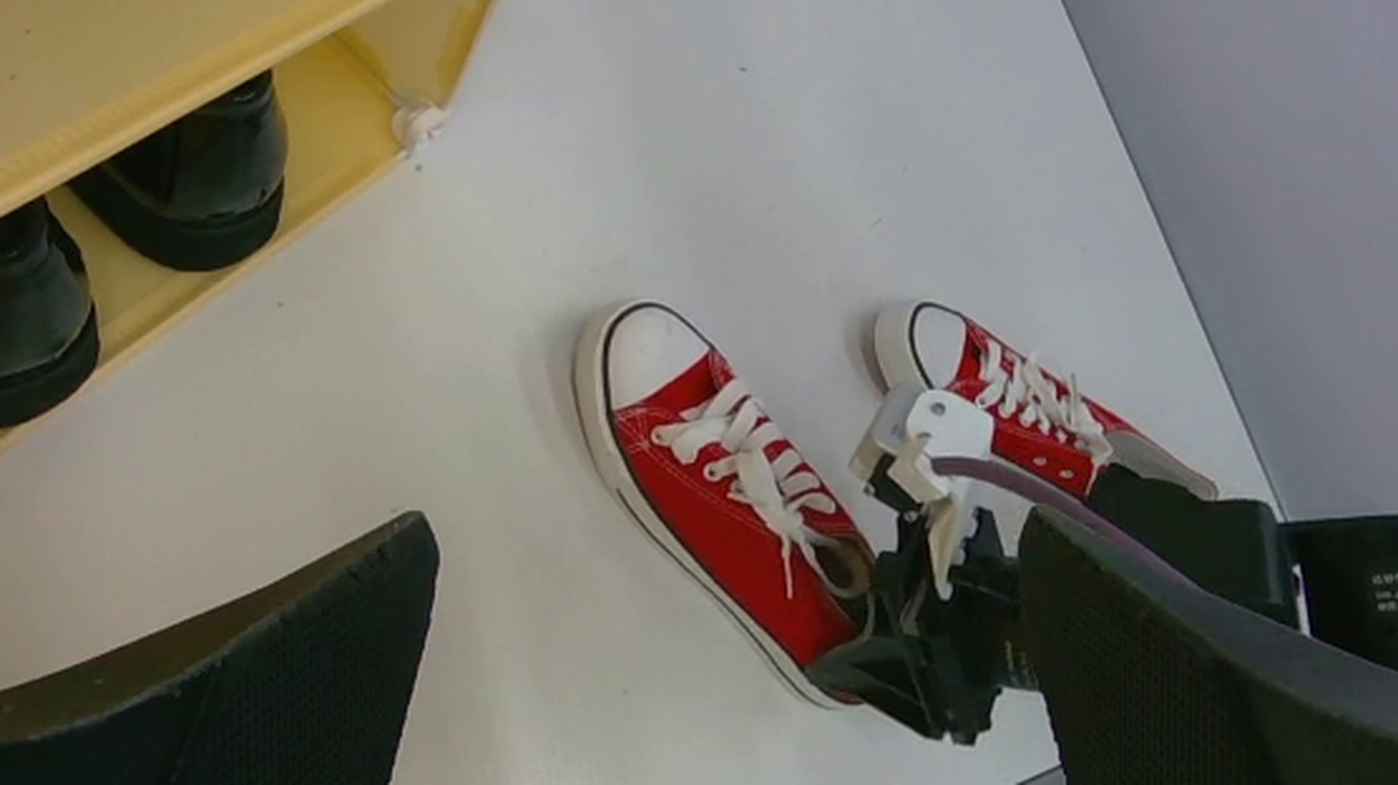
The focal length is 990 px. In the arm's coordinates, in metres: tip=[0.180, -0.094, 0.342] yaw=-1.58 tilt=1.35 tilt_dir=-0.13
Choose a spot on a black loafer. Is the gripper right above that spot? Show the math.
Black loafer: pixel (192, 194)
Spot straight below the gripper: (354, 747)
Offset right in the picture ≈ -0.107 m
Offset up in the picture ≈ 0.209 m
Picture right, in the arm's axes = (cos(yaw), sin(yaw)) = (cos(-1.58), sin(-1.58)) = (-0.009, -1.000)
Picture up, in the arm's axes = (-sin(yaw), cos(yaw)) = (1.000, -0.009)
Move = offset right × picture right + offset up × picture up = -0.107 × (-0.009, -1.000) + 0.209 × (1.000, -0.009) = (0.210, 0.105) m
Target = tip + move = (0.180, -0.094) + (0.210, 0.105) = (0.390, 0.011) m
Distance to move = √(0.210² + 0.105²) = 0.235 m
Lined up (within 0.02 m)? 0.235 ≥ 0.02, so no
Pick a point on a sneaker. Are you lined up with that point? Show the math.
Sneaker: pixel (682, 441)
Spot straight below the gripper: (354, 747)
Offset right in the picture ≈ 0.132 m
Offset up in the picture ≈ 0.151 m
Picture right, in the arm's axes = (cos(yaw), sin(yaw)) = (cos(-1.58), sin(-1.58)) = (-0.009, -1.000)
Picture up, in the arm's axes = (-sin(yaw), cos(yaw)) = (1.000, -0.009)
Move = offset right × picture right + offset up × picture up = 0.132 × (-0.009, -1.000) + 0.151 × (1.000, -0.009) = (0.150, -0.133) m
Target = tip + move = (0.180, -0.094) + (0.150, -0.133) = (0.330, -0.227) m
Distance to move = √(0.150² + (-0.133)²) = 0.200 m
Lined up (within 0.02 m)? 0.200 ≥ 0.02, so no
